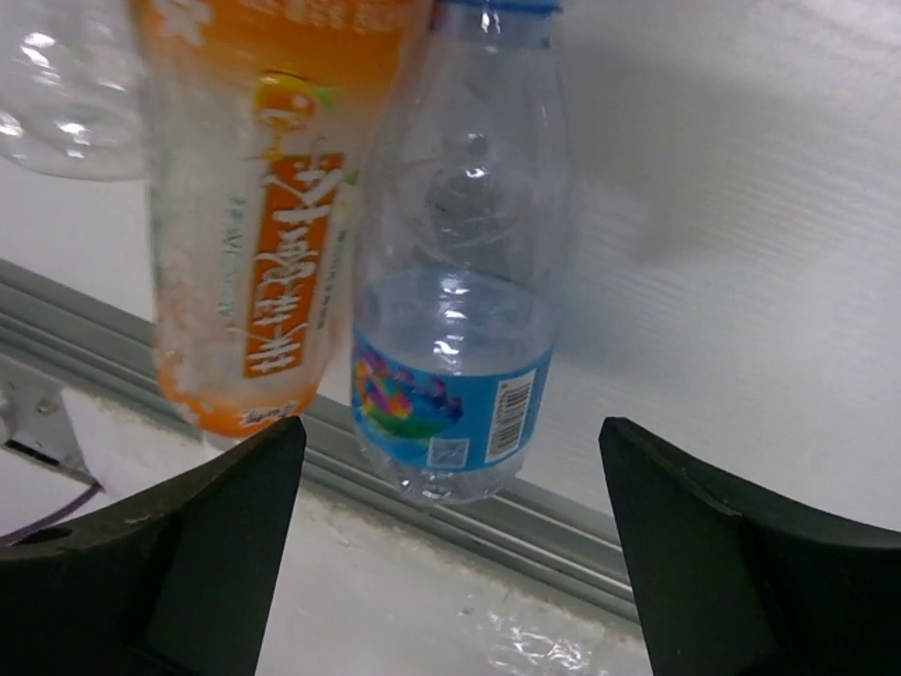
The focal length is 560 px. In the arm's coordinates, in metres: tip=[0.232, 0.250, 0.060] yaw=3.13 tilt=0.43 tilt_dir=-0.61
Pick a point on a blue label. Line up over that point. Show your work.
Blue label: at (432, 421)
Where the gripper would land: (457, 415)
Offset right in the picture ≈ -0.007 m
Offset up in the picture ≈ -0.003 m
Picture right, in the arm's axes = (cos(yaw), sin(yaw)) = (cos(3.13), sin(3.13)) = (-1.000, 0.012)
Picture up, in the arm's axes = (-sin(yaw), cos(yaw)) = (-0.012, -1.000)
Move = offset right * picture right + offset up * picture up = -0.007 * (-1.000, 0.012) + (-0.003) * (-0.012, -1.000) = (0.007, 0.003) m
Target = tip + move = (0.232, 0.250) + (0.007, 0.003) = (0.239, 0.253) m
Distance to move = sqrt(0.007^2 + 0.003^2) = 0.008 m
Lined up already (within 0.02 m)? 0.008 < 0.02, so yes
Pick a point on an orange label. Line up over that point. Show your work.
Orange label: at (301, 183)
Where the gripper would land: (457, 415)
Offset right in the picture ≈ -0.049 m
Offset up in the picture ≈ 0.055 m
Picture right, in the arm's axes = (cos(yaw), sin(yaw)) = (cos(3.13), sin(3.13)) = (-1.000, 0.012)
Picture up, in the arm's axes = (-sin(yaw), cos(yaw)) = (-0.012, -1.000)
Move = offset right * picture right + offset up * picture up = -0.049 * (-1.000, 0.012) + 0.055 * (-0.012, -1.000) = (0.048, -0.056) m
Target = tip + move = (0.232, 0.250) + (0.048, -0.056) = (0.280, 0.194) m
Distance to move = sqrt(0.048^2 + (-0.056)^2) = 0.074 m
Lined up already (within 0.02 m)? 0.074 >= 0.02, so no
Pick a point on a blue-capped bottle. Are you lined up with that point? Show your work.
Blue-capped bottle: at (468, 233)
Where the gripper would land: (457, 415)
Offset right in the picture ≈ -0.011 m
Offset up in the picture ≈ 0.036 m
Picture right, in the arm's axes = (cos(yaw), sin(yaw)) = (cos(3.13), sin(3.13)) = (-1.000, 0.012)
Picture up, in the arm's axes = (-sin(yaw), cos(yaw)) = (-0.012, -1.000)
Move = offset right * picture right + offset up * picture up = -0.011 * (-1.000, 0.012) + 0.036 * (-0.012, -1.000) = (0.011, -0.036) m
Target = tip + move = (0.232, 0.250) + (0.011, -0.036) = (0.243, 0.214) m
Distance to move = sqrt(0.011^2 + (-0.036)^2) = 0.038 m
Lined up (within 0.02 m)? 0.038 >= 0.02, so no
